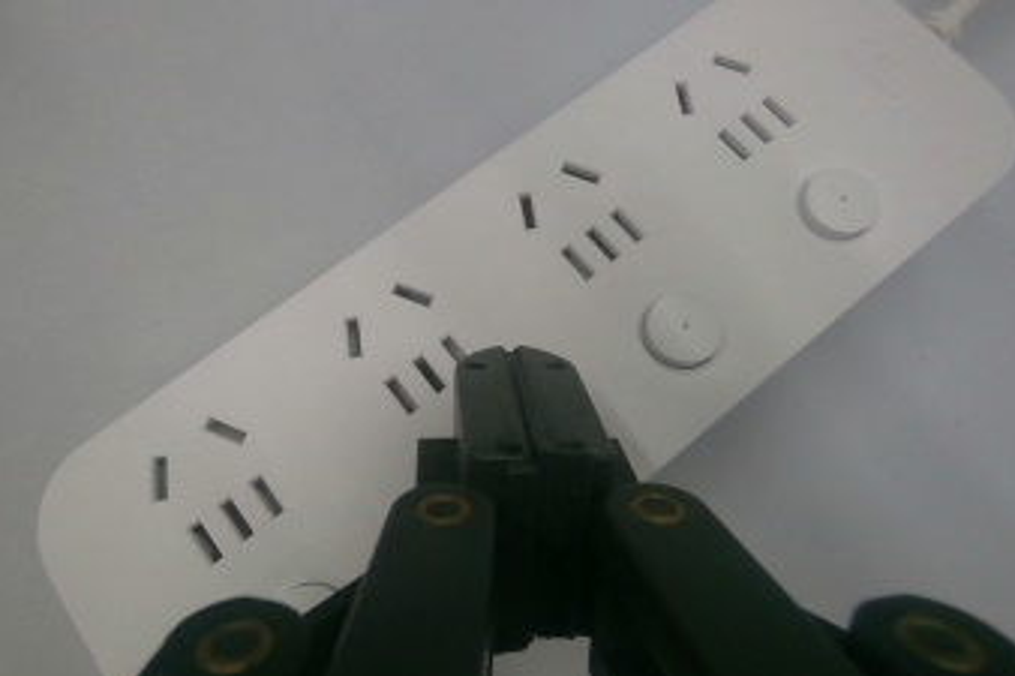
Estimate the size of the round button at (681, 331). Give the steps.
Physical size ≈ 1.4 cm
Opposite edges: (644, 331), (722, 331)
Size in the image = 722 - 644 = 78 px
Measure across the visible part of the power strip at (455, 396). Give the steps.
Physical size ≈ 20.1 cm
Opposite edges: (90, 651), (951, 52)
Size in the image = sqrt((951 - 90)^2 + (651 - 52)^2) = 1049 px
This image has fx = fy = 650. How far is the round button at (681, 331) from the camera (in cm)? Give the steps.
Depth = focal length * physical size / size in the image = 650 * 1.4 / 78 = 11.7 cm
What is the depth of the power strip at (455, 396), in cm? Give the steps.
Depth = focal length * physical size / size in the image = 650 * 20.1 / 1049 = 12.5 cm
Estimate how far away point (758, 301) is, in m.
0.121
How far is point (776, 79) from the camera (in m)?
0.134
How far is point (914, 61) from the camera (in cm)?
13.5
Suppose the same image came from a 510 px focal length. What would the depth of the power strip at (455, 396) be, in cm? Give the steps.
Depth = focal length * physical size / size in the image = 510 * 20.1 / 1049 = 9.8 cm
